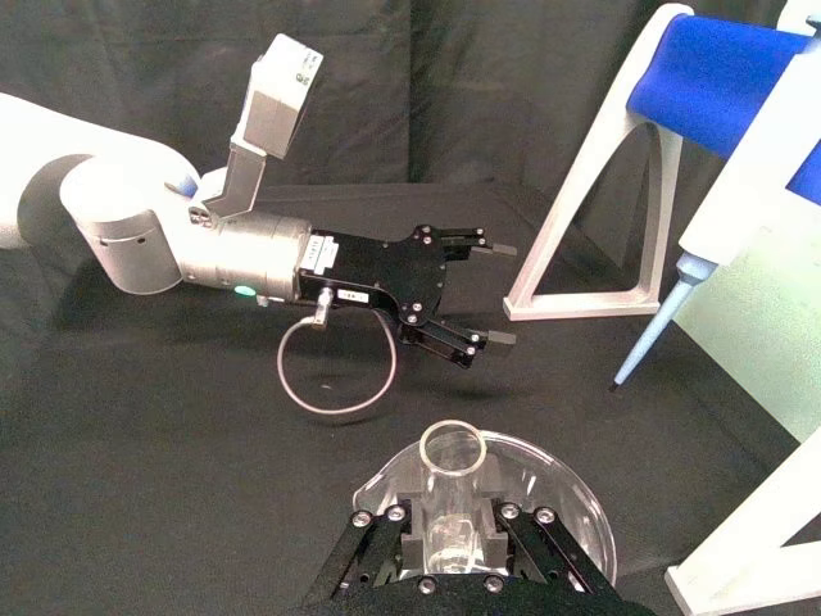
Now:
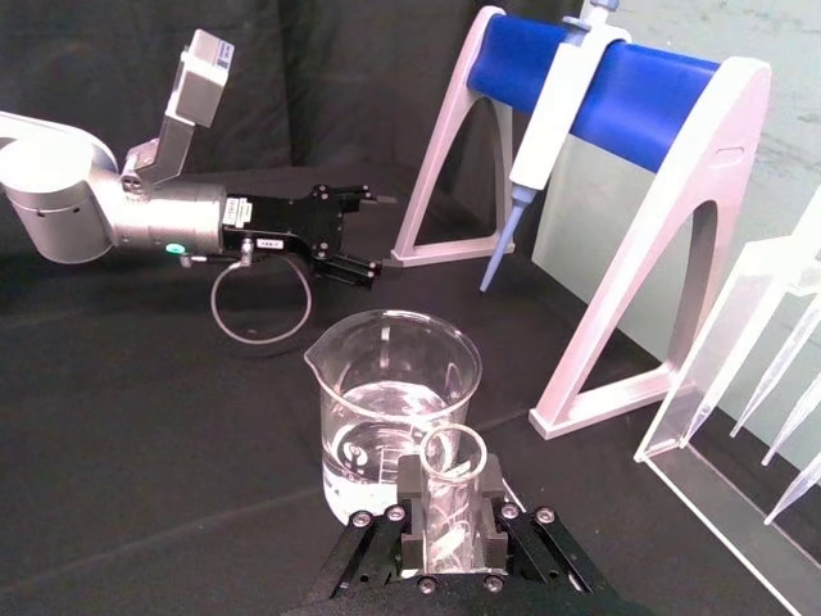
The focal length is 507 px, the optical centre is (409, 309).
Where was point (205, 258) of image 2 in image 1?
[282, 299]
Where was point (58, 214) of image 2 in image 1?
[121, 244]
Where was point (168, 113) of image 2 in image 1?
[235, 140]
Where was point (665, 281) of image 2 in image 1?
out of view
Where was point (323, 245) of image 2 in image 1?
[416, 306]
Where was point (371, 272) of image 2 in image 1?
[472, 348]
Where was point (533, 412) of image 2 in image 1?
[672, 572]
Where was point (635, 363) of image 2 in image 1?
out of view
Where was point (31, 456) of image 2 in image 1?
[59, 516]
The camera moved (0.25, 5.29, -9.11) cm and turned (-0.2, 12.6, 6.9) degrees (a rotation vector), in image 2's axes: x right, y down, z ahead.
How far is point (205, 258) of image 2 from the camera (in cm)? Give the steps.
Match in image 1: (282, 299)
Lens distortion: small
Without the rotation = (282, 299) rotated by (0.2, -12.6, -6.9) degrees = (154, 320)
Shift in y = 320 - 258 = 62 px
Pixels from centre = 320 - 309 = 11 px
Depth = (focal length * move down - pixels from centre * move ahead) / shift = (507 * 5.29 - 11 * (-9.11)) / 62 = (2682.03 - (-100.21)) / 62 = 2782.24 / 62 = 44.9 cm
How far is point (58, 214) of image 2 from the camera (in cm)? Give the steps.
Match in image 1: (121, 244)
Lens distortion: small
Without the rotation = (121, 244) rotated by (0.2, -12.6, -6.9) degrees = (-58, 279)
Shift in x = -58 - 58 = -116 px
Pixels from centre = -58 - 409 = -467 px
Depth = (focal length * move right - pixels from centre * move ahead) / shift = (507 * 0.25 - (-467) * (-9.11)) / (-116) = (126.75 - 4254.37) / (-116) = -4127.62 / (-116) = 35.6 cm
